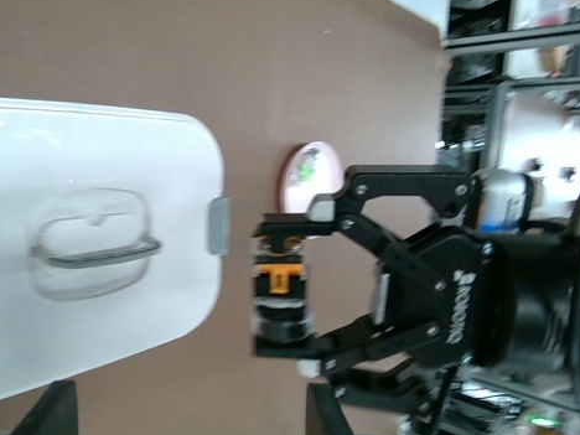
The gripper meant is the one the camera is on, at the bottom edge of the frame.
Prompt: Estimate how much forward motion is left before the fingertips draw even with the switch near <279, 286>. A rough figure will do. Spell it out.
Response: Ten centimetres.

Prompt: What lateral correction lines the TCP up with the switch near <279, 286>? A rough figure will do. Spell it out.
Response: Four centimetres to the right.

